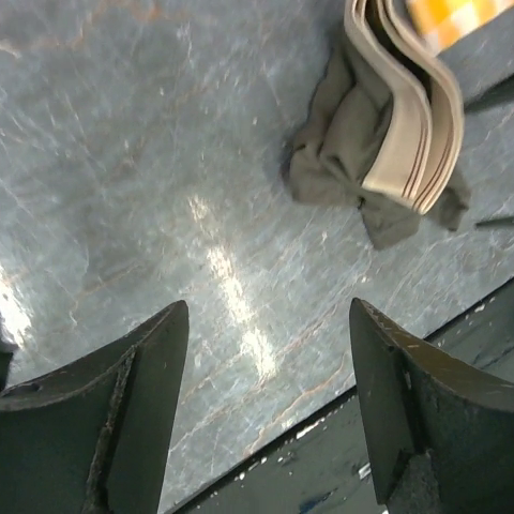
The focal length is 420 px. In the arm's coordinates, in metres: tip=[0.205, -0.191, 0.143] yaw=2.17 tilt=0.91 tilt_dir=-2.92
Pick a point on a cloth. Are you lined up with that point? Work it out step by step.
Cloth: at (443, 21)
Where the gripper would land if lowered straight down: (180, 278)
Offset right in the image ≈ 0.214 m
Offset up in the image ≈ 0.202 m
Image right, in the arm's axes = (cos(yaw), sin(yaw)) = (cos(2.17), sin(2.17)) = (-0.564, 0.826)
Image up, in the arm's axes = (-sin(yaw), cos(yaw)) = (-0.826, -0.564)
Move = offset right * image right + offset up * image up = 0.214 * (-0.564, 0.826) + 0.202 * (-0.826, -0.564) = (-0.288, 0.063) m
Target = tip + move = (0.205, -0.191) + (-0.288, 0.063) = (-0.083, -0.128) m
Length of the move = sqrt((-0.288)^2 + 0.063^2) = 0.295 m
Lined up (within 0.02 m)? 0.295 >= 0.02, so no
